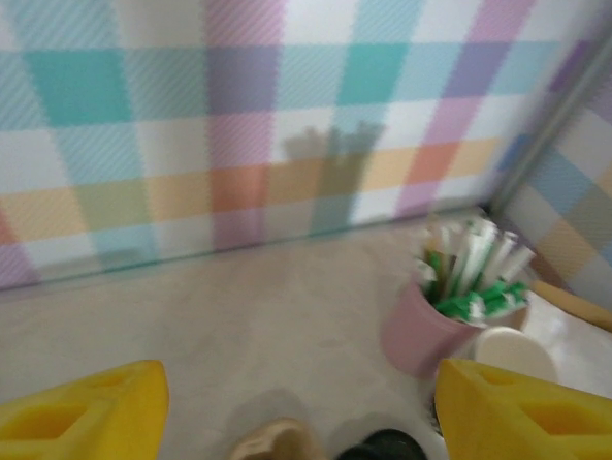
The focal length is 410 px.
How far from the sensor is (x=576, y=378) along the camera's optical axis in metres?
0.593

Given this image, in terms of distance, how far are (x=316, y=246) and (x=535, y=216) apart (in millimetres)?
450

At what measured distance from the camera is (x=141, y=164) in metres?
0.519

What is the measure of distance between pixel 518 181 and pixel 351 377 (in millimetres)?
528

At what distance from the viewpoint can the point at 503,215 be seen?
876 mm

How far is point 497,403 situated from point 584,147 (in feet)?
2.586

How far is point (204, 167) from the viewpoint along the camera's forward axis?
55.7 centimetres

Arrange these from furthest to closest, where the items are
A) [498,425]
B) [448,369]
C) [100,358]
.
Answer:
[100,358] → [448,369] → [498,425]

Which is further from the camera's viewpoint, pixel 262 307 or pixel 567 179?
pixel 567 179

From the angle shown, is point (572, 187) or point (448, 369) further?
point (572, 187)

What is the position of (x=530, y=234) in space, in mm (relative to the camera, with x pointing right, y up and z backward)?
(456, -8, -826)

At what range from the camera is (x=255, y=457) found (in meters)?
0.442

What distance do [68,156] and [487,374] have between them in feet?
1.706

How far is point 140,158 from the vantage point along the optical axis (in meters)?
0.512

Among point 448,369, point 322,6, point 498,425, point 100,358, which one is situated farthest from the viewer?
point 100,358

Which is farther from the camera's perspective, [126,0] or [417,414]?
[417,414]

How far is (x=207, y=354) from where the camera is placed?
1.832 ft

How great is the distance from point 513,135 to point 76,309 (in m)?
0.787

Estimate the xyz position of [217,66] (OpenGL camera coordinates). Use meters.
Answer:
(-0.101, 0.185, -0.457)

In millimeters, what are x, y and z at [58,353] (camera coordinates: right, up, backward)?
(-329, -163, -527)

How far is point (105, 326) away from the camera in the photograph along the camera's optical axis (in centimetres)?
56.2

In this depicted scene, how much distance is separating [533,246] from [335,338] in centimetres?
48.8

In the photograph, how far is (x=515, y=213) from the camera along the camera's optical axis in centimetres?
85.2
